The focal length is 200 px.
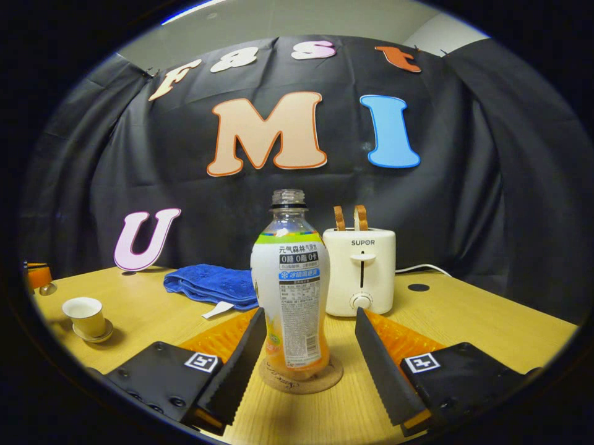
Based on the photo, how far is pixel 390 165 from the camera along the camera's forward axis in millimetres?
551

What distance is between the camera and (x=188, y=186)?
683 millimetres

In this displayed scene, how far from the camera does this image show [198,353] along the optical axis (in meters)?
0.070

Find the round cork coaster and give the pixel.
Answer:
(301, 378)

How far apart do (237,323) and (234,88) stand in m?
0.946

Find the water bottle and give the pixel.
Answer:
[291,290]

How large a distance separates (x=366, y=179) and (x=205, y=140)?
619 millimetres

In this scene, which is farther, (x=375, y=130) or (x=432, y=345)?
(x=375, y=130)

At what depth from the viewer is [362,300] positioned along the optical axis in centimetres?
28.7

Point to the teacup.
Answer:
(87,316)

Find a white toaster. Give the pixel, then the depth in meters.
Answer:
(361, 272), 0.298 meters

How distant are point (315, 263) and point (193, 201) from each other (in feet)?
2.261

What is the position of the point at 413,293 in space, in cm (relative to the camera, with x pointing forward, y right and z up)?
(39.2, 27.6, -19.5)

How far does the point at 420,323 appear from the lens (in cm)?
25.1

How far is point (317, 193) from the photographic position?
0.609 meters

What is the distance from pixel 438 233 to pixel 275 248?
0.604m

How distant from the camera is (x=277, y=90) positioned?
63.1 cm

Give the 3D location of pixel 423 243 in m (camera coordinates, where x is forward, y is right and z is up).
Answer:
(0.537, 0.399, -0.075)

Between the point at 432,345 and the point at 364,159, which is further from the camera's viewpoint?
the point at 364,159

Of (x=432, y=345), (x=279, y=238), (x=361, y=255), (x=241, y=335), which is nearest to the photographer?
(x=432, y=345)

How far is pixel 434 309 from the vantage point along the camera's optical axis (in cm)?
28.9
